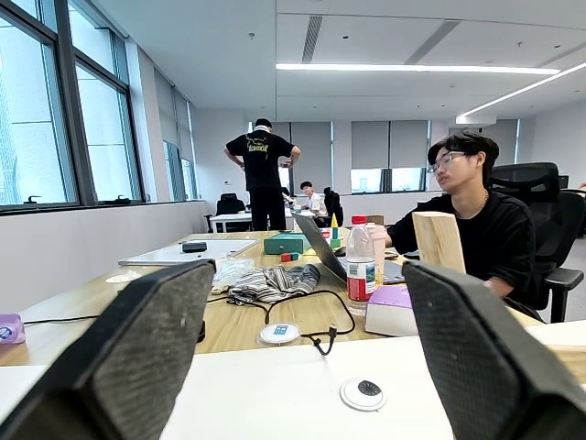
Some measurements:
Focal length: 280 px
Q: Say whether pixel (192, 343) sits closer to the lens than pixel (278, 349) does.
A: yes
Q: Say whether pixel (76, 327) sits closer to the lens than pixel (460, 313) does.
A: no
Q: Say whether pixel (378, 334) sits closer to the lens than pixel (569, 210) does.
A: yes
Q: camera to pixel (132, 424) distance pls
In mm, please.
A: 57 mm
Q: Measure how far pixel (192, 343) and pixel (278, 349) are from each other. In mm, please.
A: 387 mm
